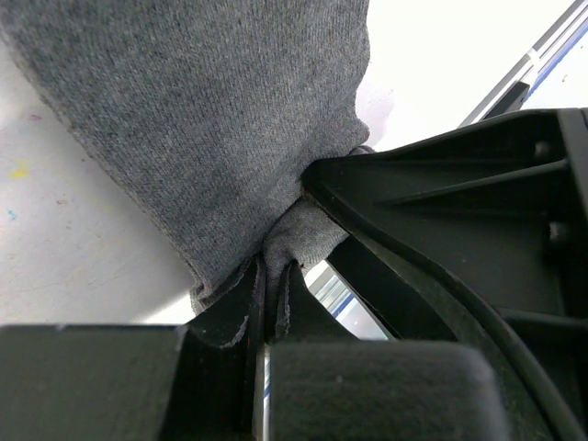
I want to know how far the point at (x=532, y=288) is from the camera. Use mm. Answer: roughly 77mm
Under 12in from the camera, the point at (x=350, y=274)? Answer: yes
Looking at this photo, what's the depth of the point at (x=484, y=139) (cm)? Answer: roughly 10.4cm
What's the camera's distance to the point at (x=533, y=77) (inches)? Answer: roughly 12.8in
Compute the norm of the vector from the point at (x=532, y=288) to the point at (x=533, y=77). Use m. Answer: roughly 0.334m
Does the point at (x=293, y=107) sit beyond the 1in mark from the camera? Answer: yes
